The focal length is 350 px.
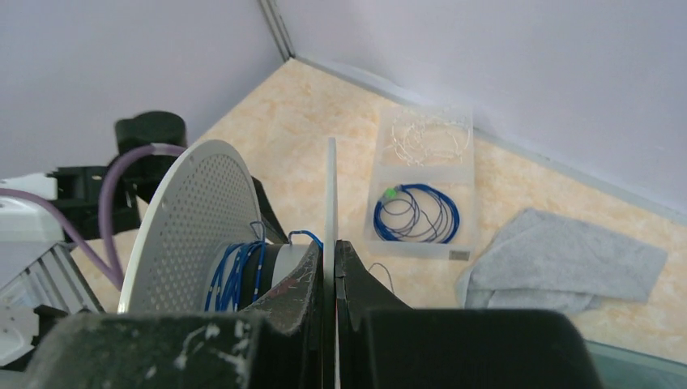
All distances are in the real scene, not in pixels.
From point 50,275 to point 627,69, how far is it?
1075 mm

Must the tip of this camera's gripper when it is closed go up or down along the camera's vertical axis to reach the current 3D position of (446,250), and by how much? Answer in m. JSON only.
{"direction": "down", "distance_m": 0.062}

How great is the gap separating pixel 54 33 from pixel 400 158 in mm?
658

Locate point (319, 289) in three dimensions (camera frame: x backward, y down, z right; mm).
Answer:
(-90, 24, -6)

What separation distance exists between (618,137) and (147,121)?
64.2cm

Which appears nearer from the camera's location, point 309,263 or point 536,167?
point 309,263

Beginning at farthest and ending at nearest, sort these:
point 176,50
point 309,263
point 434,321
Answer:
point 176,50, point 309,263, point 434,321

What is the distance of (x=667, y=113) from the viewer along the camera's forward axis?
0.452 meters

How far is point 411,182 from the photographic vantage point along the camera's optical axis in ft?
2.109

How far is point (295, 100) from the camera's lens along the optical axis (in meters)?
0.851

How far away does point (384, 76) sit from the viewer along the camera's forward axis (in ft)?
2.613

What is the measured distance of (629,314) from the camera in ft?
1.539

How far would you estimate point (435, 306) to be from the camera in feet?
1.740

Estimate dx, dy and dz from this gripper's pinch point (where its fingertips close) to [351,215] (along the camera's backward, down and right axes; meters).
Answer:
(-0.497, 0.014, 0.018)

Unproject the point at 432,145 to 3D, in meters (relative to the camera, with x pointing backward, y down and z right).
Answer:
(-0.679, -0.100, 0.171)

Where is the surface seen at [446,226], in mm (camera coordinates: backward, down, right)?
(-587, 50, 173)

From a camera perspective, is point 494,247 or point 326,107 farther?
point 326,107

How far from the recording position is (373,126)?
749 millimetres

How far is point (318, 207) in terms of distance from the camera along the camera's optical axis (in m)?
0.672

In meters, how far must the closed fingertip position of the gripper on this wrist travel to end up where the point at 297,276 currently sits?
0.051

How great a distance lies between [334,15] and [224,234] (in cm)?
71.0

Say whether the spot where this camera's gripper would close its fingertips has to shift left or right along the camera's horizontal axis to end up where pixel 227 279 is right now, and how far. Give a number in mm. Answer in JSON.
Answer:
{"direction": "left", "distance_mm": 52}

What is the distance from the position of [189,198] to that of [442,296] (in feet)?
1.537

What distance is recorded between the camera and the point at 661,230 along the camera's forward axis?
0.515 m

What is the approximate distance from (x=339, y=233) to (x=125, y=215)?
0.343m

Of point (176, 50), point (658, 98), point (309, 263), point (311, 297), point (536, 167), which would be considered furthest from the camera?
point (176, 50)

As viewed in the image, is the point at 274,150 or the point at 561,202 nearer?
the point at 561,202
